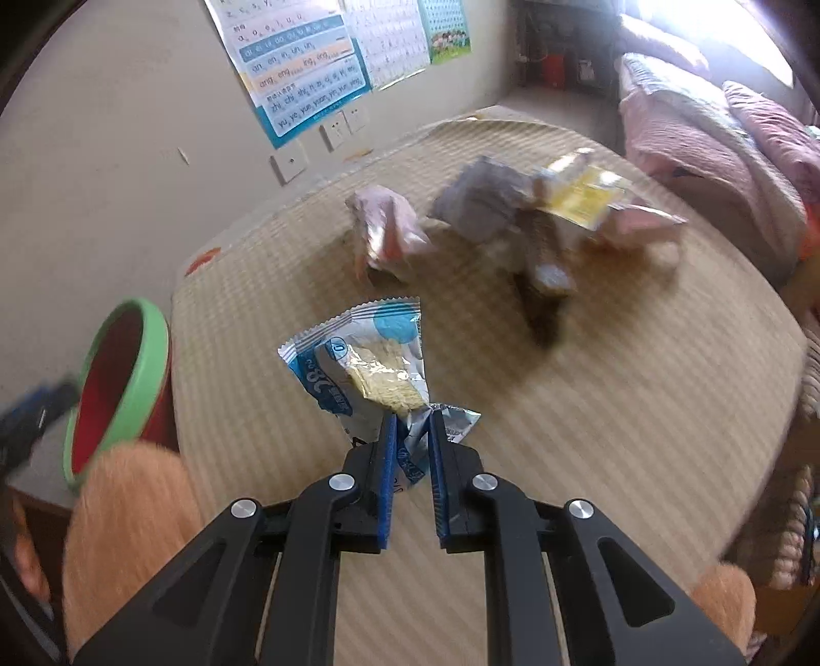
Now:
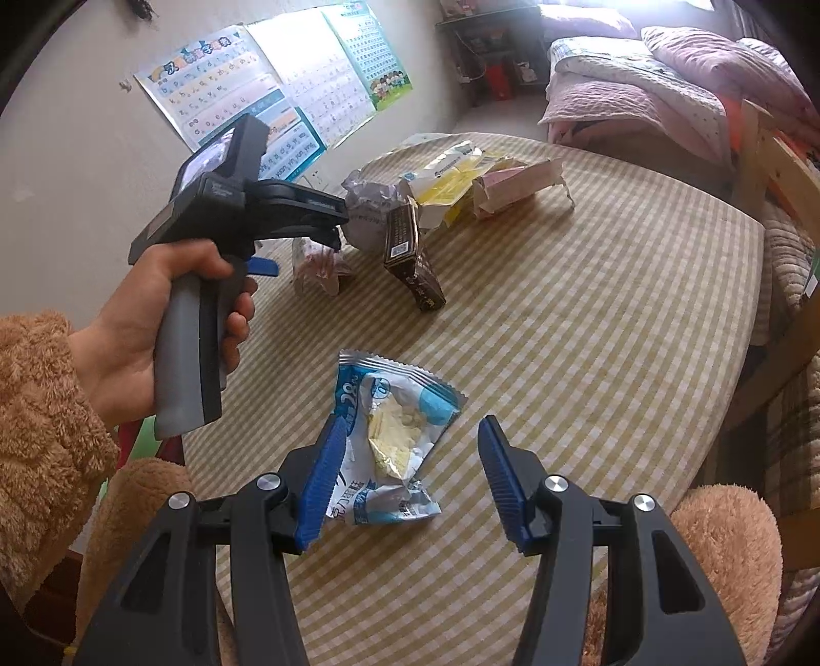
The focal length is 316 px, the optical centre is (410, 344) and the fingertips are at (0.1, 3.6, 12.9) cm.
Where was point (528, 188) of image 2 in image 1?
[658, 237]
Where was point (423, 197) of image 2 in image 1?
[554, 204]
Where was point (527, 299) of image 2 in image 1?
[643, 368]
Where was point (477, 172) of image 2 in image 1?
[607, 196]
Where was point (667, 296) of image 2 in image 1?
[743, 398]
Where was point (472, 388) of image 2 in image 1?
[590, 458]
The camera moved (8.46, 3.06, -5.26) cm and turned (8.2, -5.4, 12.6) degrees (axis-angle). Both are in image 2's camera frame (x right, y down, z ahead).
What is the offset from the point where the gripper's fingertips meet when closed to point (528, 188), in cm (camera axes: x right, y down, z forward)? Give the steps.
Match in image 1: (658, 237)
Lens distortion: too large to triangulate
Depth by eye ~ 21.1 cm
Right of the camera ~ 9.2 cm
Down from the camera ~ -12.1 cm
From the fingertips = (right, down, depth) - fingertips = (9.2, -12.1, 21.1) - (0.1, 3.6, 12.9) = (9.1, -15.7, 8.2) cm
Would closing now pinch that exact spot? no
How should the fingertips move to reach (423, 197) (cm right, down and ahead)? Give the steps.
Match in image 1: (554, 204)
Lens distortion: too large to triangulate
Depth by eye ~ 23.6 cm
Right of the camera ~ 1.1 cm
Down from the camera ~ -11.9 cm
From the fingertips = (right, down, depth) - fingertips = (1.1, -11.9, 23.6) - (0.1, 3.6, 12.9) = (1.0, -15.5, 10.7) cm
Would closing now pinch that exact spot? no
